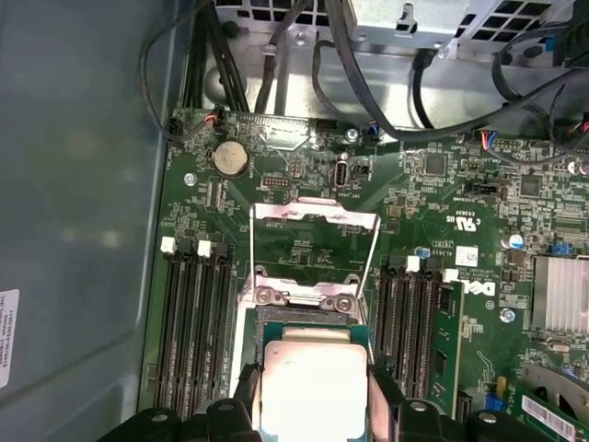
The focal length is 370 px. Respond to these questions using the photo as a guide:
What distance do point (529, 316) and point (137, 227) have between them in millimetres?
231

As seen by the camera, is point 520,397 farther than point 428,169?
No

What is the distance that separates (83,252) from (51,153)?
0.045 meters

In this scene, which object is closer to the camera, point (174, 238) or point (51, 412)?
point (51, 412)

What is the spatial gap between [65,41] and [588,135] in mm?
258

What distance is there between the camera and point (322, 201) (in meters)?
0.161

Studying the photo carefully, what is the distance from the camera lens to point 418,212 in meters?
0.218

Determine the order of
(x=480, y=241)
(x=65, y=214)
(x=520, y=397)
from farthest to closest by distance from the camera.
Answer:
(x=480, y=241) → (x=520, y=397) → (x=65, y=214)

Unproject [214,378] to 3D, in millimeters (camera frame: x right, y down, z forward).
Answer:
(-46, 88, 211)

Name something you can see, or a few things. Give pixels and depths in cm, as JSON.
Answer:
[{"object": "green motherboard", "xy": [443, 193], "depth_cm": 21.9}, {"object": "cpu", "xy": [311, 385], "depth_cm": 14.8}, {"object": "case wall", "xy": [73, 183], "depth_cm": 13.3}]

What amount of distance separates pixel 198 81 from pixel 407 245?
0.557 ft

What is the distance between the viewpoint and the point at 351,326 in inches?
6.28

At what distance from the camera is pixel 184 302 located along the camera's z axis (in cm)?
21.2

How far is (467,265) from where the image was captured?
0.216m

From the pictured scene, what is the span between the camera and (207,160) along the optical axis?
215 mm

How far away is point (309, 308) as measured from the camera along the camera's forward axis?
0.211m

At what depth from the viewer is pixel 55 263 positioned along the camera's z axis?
130mm

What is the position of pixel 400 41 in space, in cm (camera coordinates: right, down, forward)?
(4.4, -7.6, 14.9)
